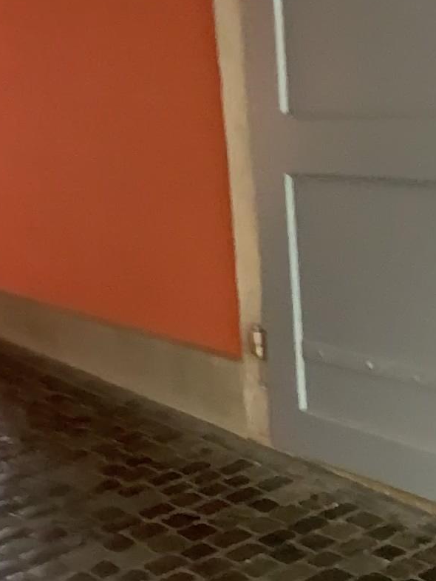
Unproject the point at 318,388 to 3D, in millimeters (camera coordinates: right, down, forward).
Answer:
(292, 286, 3448)

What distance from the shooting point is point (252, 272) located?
360 centimetres

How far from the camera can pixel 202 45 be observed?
3.62m

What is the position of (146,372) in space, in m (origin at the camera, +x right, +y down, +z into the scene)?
(-0.25, 0.29, 4.19)

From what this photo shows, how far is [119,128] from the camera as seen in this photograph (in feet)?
13.3

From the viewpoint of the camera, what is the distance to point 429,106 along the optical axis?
2.90m

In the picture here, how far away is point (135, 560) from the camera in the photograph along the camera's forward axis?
3007mm

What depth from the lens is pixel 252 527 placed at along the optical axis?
10.3 ft

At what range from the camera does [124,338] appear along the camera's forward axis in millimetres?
4301

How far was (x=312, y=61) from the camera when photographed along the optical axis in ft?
10.5

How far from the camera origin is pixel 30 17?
14.4 ft
